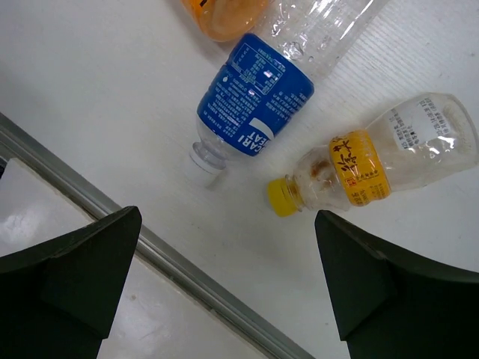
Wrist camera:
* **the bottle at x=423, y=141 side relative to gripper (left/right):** right
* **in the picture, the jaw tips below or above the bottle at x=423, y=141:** below
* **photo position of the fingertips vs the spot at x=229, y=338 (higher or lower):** higher
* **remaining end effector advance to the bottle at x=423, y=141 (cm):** 5
